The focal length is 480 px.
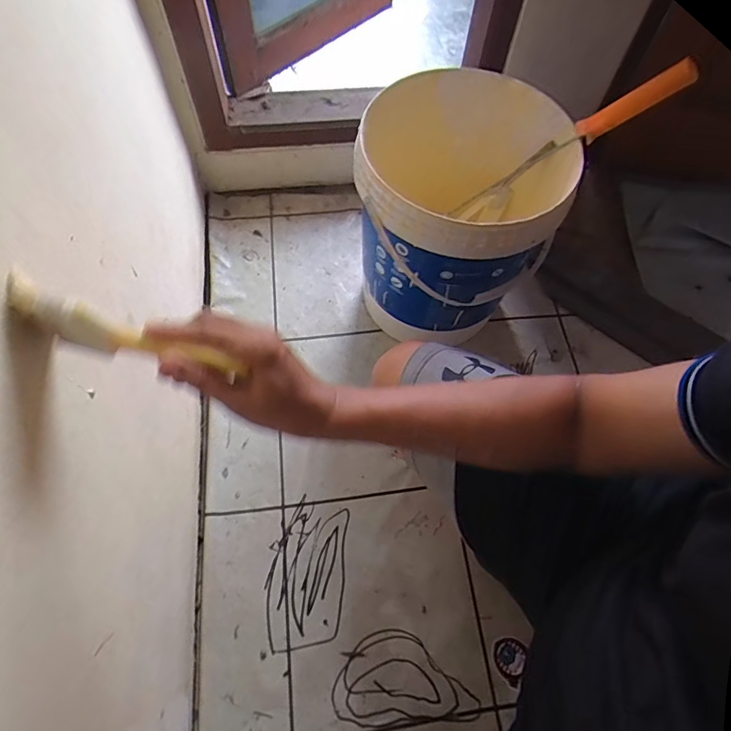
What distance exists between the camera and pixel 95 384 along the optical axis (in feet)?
1.602

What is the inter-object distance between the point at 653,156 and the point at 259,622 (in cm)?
119.3

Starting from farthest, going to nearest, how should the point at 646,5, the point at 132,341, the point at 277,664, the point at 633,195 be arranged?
the point at 633,195
the point at 646,5
the point at 277,664
the point at 132,341

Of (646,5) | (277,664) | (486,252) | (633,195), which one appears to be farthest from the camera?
(633,195)

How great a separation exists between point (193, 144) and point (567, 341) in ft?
2.892

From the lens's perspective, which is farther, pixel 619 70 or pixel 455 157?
pixel 619 70

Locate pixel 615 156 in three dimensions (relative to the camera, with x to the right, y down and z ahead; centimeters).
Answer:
(54.2, -45.4, 103.8)

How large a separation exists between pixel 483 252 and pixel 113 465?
51.7cm

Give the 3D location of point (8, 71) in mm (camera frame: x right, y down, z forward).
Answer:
(-299, -246, 399)

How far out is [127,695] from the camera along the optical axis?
0.499 metres

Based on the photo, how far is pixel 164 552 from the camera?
2.147ft

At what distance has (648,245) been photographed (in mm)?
1053

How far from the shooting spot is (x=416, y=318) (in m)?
0.859

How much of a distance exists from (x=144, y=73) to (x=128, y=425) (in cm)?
59.4

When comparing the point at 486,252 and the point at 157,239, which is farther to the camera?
the point at 157,239

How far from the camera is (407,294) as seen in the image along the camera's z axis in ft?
2.629

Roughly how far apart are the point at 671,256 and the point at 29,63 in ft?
3.780

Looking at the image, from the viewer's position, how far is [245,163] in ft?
3.531

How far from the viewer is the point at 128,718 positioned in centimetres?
49.5

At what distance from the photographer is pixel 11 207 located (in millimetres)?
387

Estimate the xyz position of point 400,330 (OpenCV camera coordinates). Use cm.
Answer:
(7.1, -7.0, 96.5)

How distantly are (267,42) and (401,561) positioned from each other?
1093 mm
